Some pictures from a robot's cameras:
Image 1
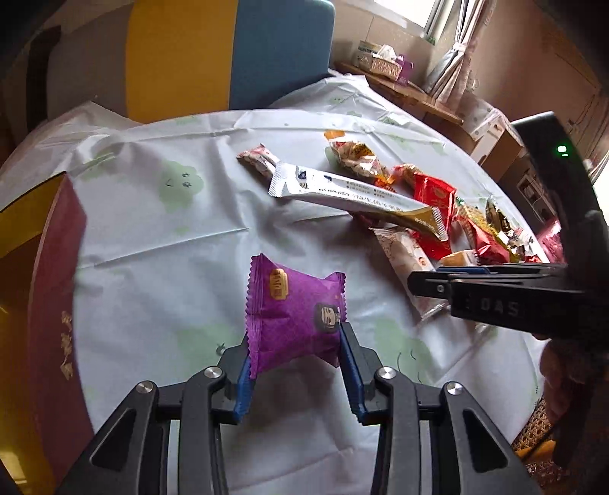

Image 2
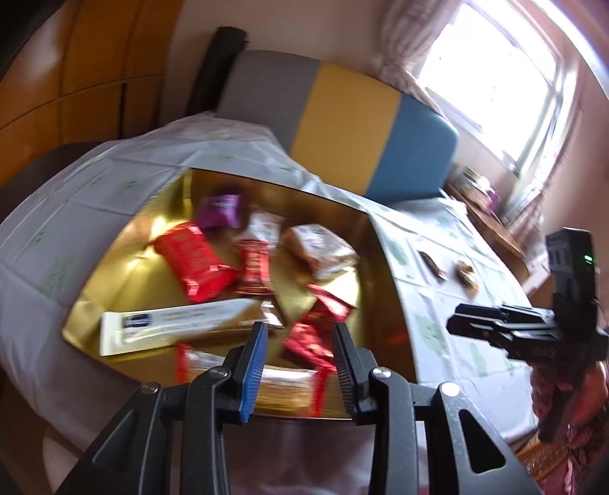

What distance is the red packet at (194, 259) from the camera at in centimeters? ~22.5 cm.
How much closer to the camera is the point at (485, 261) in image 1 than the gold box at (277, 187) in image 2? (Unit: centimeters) 11.6 cm.
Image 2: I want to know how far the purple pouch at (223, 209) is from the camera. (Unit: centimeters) ~27.3 cm.
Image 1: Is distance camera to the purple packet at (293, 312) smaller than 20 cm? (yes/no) Yes.
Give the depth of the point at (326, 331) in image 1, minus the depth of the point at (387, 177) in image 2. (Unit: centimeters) -85.4 cm.
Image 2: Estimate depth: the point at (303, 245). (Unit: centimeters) ~26.8 cm.
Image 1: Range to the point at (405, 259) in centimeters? ~17.0 cm.
